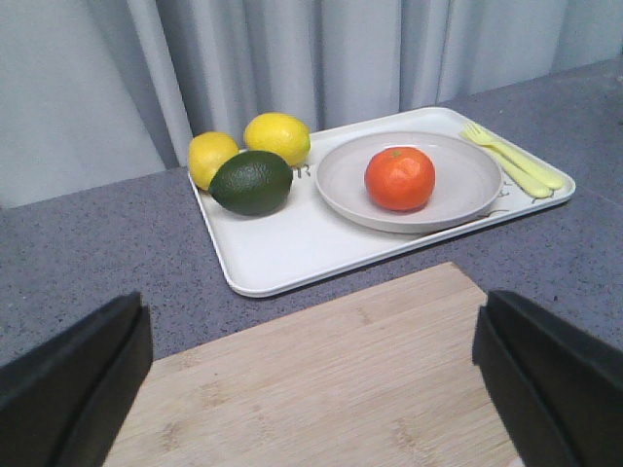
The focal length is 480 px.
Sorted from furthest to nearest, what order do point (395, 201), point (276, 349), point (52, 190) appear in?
point (52, 190) → point (395, 201) → point (276, 349)

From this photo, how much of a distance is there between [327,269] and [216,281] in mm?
101

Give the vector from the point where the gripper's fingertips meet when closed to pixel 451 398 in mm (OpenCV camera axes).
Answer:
(88, 83, 189)

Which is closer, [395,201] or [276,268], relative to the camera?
[276,268]

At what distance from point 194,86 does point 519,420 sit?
22.64 inches

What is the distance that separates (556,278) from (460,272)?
84mm

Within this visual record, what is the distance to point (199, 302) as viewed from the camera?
1.346ft

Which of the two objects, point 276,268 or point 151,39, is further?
point 151,39

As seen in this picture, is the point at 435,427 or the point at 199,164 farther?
the point at 199,164

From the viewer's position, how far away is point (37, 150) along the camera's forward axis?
538mm

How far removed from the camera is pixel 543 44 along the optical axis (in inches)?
29.96

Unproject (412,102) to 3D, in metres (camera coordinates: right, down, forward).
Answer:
(0.154, -0.171, 0.739)

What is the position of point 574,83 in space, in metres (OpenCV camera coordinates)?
(0.412, -0.205, 0.761)

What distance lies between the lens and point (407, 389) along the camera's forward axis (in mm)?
312

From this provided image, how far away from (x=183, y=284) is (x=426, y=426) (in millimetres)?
239

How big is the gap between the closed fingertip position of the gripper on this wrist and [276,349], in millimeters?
236

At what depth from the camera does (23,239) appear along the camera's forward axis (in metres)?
0.501

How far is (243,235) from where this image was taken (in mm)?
478

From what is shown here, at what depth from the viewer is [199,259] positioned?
1.499 ft

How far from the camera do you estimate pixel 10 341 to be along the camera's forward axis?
38.8 cm

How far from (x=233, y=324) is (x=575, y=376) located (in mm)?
331

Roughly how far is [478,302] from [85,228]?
0.398 meters

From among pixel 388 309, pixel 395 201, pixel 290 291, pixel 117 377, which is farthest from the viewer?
pixel 395 201

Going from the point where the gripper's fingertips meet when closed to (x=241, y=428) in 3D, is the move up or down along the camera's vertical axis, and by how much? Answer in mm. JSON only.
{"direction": "down", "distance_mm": 98}

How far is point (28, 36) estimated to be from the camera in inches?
18.82

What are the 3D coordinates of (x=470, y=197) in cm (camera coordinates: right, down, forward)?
(16.9, -1.8, 51.3)

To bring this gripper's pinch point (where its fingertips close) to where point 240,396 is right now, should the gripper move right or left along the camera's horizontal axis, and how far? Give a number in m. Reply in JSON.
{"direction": "left", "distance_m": 0.046}
